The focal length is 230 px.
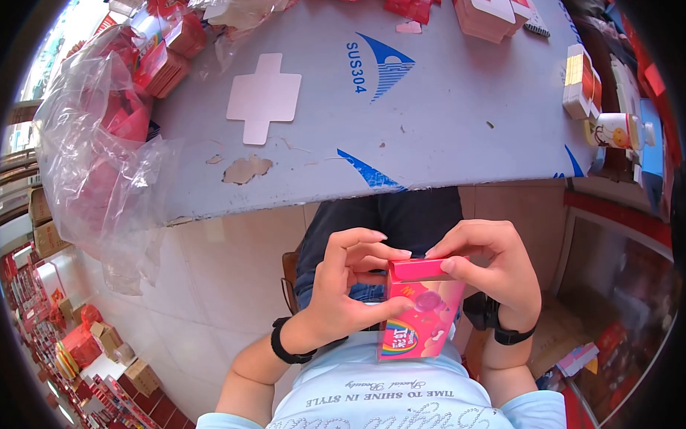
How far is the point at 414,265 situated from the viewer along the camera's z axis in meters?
0.18

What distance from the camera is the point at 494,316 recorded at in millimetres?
214

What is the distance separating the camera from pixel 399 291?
7.33 inches

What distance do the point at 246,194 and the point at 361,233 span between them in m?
0.18

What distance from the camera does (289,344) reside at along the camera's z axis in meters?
0.22

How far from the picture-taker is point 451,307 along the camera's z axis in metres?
0.19

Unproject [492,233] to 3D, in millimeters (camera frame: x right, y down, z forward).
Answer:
(121, 14, 154)

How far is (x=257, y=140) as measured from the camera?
0.26 metres

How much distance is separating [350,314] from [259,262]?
0.91m

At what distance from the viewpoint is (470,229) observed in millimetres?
164

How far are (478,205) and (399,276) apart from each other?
0.97m

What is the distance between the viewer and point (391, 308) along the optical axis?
0.580 feet

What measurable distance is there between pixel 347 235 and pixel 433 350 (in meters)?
0.18

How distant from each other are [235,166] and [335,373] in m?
0.28

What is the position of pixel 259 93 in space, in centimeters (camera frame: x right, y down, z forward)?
(-10.4, -15.3, 24.4)

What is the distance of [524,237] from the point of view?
3.212 feet

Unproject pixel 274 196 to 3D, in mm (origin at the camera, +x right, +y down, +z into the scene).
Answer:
(-86, -23, 277)

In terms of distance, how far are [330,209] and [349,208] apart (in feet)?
0.13
